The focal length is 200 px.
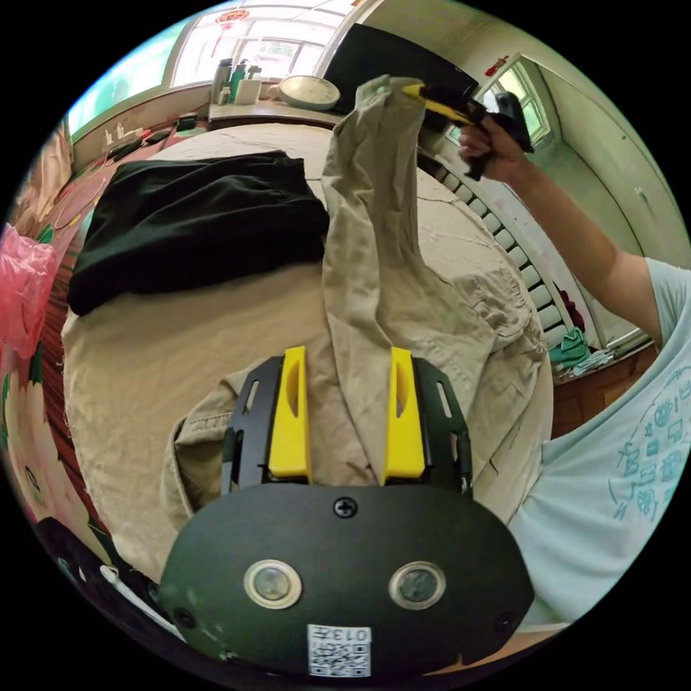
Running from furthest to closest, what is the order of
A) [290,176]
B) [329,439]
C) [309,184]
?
[309,184] → [290,176] → [329,439]

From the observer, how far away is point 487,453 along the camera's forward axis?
21.9 cm

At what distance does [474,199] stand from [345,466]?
5.306 ft

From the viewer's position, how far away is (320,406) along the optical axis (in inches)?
6.72

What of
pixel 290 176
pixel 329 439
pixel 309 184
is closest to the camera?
pixel 329 439

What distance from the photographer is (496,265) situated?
1.869 ft

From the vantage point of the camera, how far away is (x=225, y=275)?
0.626 ft

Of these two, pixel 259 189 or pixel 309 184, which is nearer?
pixel 259 189

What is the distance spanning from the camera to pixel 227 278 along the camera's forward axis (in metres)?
0.195

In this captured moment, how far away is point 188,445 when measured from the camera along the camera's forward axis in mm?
111

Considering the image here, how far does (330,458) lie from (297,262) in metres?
0.225

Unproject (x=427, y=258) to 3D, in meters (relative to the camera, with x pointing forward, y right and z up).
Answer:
(0.379, 0.167, 0.193)

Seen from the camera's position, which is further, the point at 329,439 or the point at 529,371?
the point at 529,371

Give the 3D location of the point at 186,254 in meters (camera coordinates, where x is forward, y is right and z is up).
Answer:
(0.151, -0.164, 0.097)

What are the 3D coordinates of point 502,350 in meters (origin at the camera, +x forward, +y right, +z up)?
(0.315, 0.291, 0.000)

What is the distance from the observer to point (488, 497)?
0.233m

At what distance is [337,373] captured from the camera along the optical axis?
197 millimetres

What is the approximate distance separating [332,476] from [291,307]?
0.175 metres

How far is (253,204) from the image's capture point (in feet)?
0.592

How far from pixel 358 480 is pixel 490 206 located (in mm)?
1584

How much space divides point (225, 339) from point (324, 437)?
134mm

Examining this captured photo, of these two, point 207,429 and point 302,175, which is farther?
point 302,175

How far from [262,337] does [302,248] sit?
0.124m
